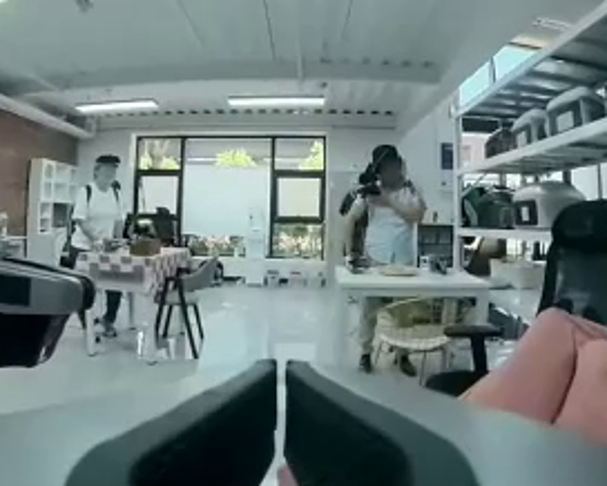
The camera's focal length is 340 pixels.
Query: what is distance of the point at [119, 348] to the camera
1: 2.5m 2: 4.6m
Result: 1
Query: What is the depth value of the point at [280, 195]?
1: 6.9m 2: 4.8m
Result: 2
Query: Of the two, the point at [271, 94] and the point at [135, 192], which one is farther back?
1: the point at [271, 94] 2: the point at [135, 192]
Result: 2
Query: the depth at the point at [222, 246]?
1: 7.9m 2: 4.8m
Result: 2
